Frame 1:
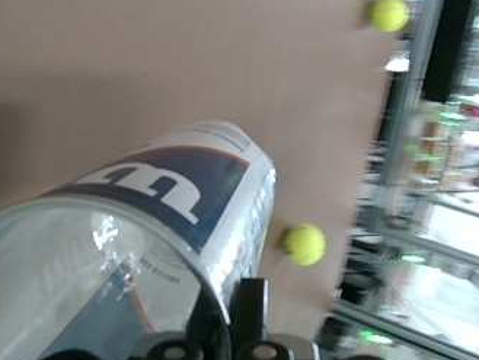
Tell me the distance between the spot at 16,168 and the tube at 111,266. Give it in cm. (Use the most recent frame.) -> 17.2 centimetres
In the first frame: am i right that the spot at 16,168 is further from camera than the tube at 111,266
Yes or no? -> yes
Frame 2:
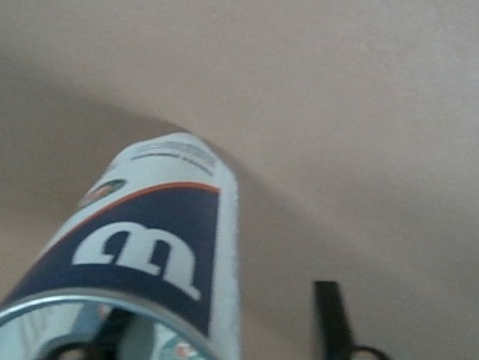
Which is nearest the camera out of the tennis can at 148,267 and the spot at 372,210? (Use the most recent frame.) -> the tennis can at 148,267
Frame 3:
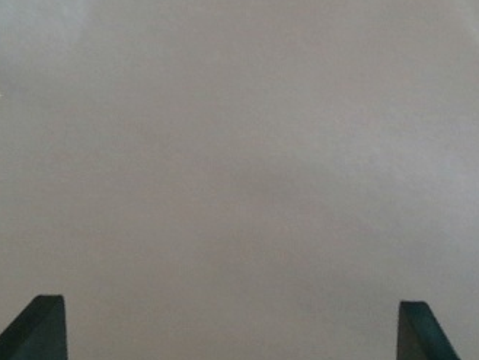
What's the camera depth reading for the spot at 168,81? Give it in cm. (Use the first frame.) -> 47.7 centimetres
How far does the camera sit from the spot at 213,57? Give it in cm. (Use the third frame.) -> 49.8 centimetres
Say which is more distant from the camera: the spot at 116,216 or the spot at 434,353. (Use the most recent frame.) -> the spot at 116,216
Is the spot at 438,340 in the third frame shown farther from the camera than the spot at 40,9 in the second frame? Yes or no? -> no
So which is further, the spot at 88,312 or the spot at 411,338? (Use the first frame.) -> the spot at 411,338
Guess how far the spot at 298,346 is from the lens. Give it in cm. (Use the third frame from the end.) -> 13.7 centimetres
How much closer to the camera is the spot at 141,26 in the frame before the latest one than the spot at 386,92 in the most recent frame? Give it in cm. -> 20.5 centimetres
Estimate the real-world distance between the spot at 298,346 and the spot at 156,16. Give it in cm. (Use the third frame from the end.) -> 34.7 centimetres
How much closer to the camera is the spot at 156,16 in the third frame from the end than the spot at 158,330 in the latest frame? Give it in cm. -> 10.5 centimetres
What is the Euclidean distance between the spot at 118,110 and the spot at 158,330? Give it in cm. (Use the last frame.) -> 20.3 centimetres
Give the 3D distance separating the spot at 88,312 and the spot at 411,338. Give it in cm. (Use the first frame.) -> 156.2 centimetres
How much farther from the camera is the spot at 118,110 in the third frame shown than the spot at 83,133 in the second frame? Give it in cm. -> 16.6 centimetres
